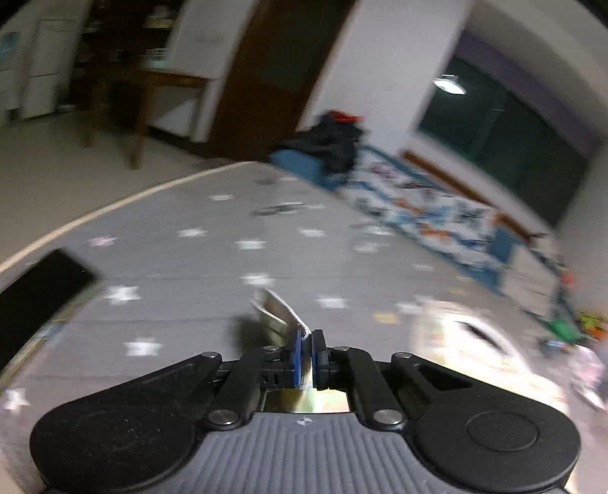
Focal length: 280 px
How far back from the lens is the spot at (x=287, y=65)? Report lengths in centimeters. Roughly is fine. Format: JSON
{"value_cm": 190}
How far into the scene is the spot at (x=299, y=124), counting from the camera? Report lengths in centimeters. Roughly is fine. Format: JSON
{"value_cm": 207}
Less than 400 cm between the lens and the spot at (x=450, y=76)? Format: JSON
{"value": true}
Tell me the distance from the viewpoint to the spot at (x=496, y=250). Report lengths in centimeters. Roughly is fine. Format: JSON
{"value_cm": 185}
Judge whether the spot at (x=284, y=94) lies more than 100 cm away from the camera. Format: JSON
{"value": true}
